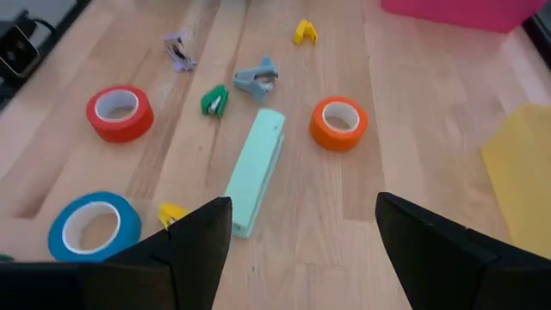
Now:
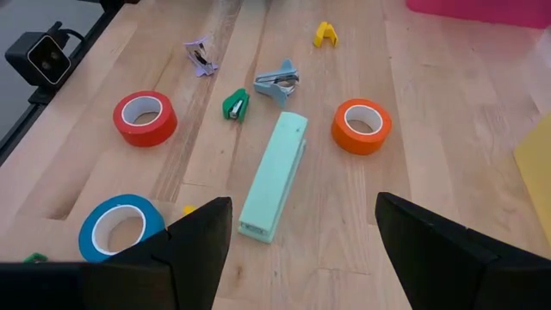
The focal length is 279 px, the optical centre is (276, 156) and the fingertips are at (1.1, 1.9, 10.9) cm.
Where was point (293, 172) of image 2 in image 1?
[271, 169]
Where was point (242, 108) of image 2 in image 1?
[221, 104]
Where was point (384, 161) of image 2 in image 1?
[360, 158]
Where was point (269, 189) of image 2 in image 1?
[247, 186]
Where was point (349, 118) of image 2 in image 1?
[328, 115]
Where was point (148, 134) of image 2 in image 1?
[123, 130]
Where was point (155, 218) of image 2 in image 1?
[130, 215]
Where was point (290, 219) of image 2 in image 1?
[267, 215]
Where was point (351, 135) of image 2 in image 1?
[329, 132]
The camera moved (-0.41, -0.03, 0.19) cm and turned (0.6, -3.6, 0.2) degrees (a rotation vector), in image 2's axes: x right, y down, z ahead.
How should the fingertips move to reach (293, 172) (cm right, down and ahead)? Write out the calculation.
Same point in image 1: (271, 169)
Lens distortion: small
Without the rotation = (271, 169) rotated by (-0.6, 3.6, -0.2) degrees = (289, 172)
Disparity in x = 289 - 293 = -4 px, too small to triangulate
Depth by eye ≈ 27.5 cm
Right of the camera = (x - centre x) × depth / focal length = (293 - 276) × 27.5 / 279 = 1.7 cm
Down from the camera = (y - centre y) × depth / focal length = (172 - 156) × 27.5 / 279 = 1.6 cm
From the fingertips = (right, down, depth) - fingertips = (1.7, 1.6, 27.5) - (1.1, 1.9, 10.9) = (0.6, -0.3, 16.6) cm
If I closed now, would that point be between the fingertips? no
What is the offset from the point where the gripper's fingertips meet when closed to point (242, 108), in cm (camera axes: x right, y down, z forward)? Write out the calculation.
Same point in image 1: (221, 104)
Lens distortion: small
Without the rotation = (221, 104) rotated by (-0.6, 3.6, -0.2) degrees = (239, 108)
Disparity in x = 239 - 242 = -3 px, too small to triangulate
Depth by eye ≈ 31.9 cm
Right of the camera = (x - centre x) × depth / focal length = (242 - 276) × 31.9 / 279 = -3.9 cm
Down from the camera = (y - centre y) × depth / focal length = (108 - 156) × 31.9 / 279 = -5.5 cm
From the fingertips = (right, down, depth) - fingertips = (-3.9, -5.5, 31.9) - (1.1, 1.9, 10.9) = (-5.0, -7.4, 21.0) cm
If I closed now, would that point be between the fingertips? no
